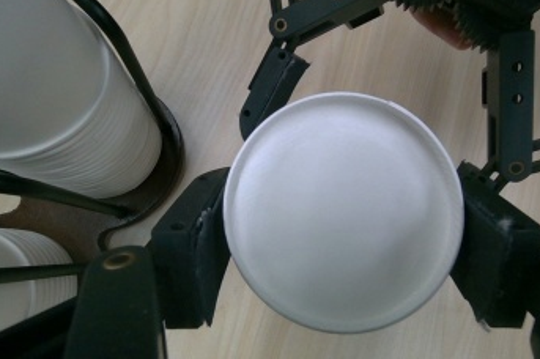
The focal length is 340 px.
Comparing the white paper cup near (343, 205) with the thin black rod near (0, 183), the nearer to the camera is the white paper cup.
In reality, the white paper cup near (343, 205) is 58 millimeters wide.
